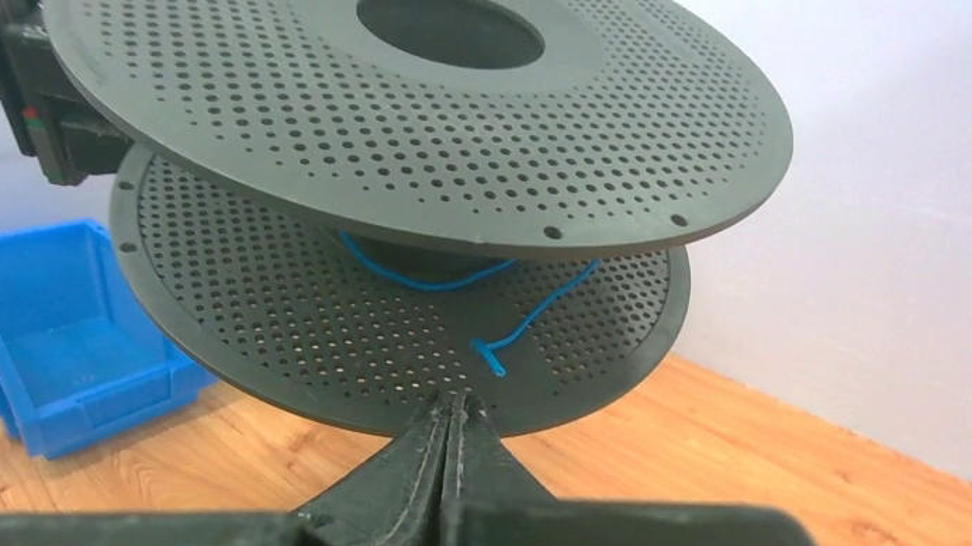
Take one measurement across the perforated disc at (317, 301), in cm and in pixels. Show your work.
Real span ~ 15.2 cm
Edges: (122, 265), (655, 365)
Span in pixels = sqrt((655 - 122)**2 + (365 - 265)**2) = 542 px
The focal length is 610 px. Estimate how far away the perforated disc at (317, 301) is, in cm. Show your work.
Distance = focal length * real span / span in pixels = 610 * 15.2 / 542 = 17.1 cm
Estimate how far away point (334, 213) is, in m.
0.10
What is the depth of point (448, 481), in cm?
9.0
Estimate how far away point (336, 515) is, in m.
0.07
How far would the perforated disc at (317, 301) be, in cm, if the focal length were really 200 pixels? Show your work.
Distance = focal length * real span / span in pixels = 200 * 15.2 / 542 = 5.6 cm
